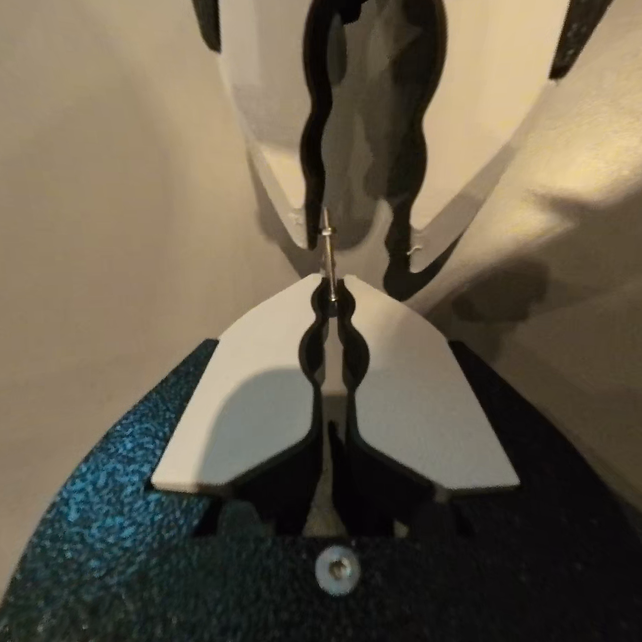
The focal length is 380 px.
In this picture, how far from the camera is the small nut located at 325,232? Answer in millimetres. Leave out the unit.
=> 127
In this picture, how far from the camera is the surface at 189,152? Answer in millimetres. Leave out the unit.
=> 174
In this picture, how far from the camera is the surface at 166,303? Answer in millimetres. Leave out the unit.
=> 176
In this picture, how far from the camera is the surface at 53,51? Answer in millimetres. Leave out the unit.
=> 204
In this picture, how far from the camera is the surface at 90,462? Answer in millimetres. Leave out the unit.
=> 69
In this picture, how far from the camera is the surface at 519,57? Answer in millimetres. Leave out the unit.
=> 74
